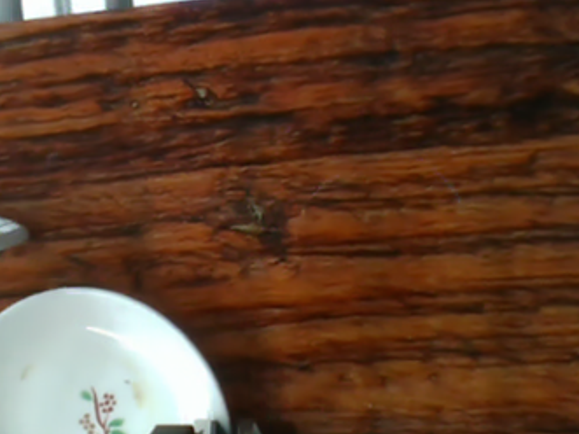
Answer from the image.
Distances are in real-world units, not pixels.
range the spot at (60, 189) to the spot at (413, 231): 124 millimetres
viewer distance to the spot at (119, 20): 269 millimetres
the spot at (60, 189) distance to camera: 277 millimetres
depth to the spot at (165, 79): 269 millimetres
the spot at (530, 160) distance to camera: 259 millimetres
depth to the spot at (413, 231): 265 millimetres
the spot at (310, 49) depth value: 263 millimetres
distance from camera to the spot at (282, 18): 263 millimetres
